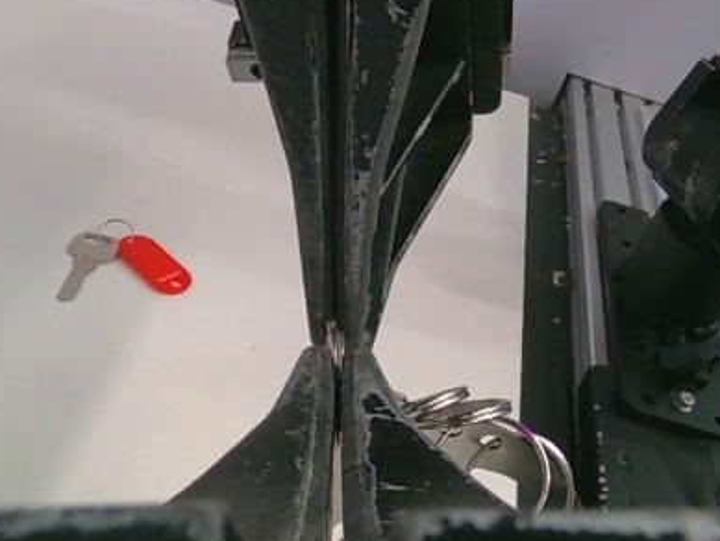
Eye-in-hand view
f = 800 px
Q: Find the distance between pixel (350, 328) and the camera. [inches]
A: 6.7 inches, roughly.
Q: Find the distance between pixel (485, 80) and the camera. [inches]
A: 8.2 inches, roughly.
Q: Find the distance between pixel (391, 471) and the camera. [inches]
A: 3.5 inches, roughly.
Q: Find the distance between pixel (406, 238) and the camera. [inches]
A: 8.0 inches, roughly.
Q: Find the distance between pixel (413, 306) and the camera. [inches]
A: 17.9 inches, roughly.
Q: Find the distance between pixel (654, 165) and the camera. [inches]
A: 17.1 inches, roughly.
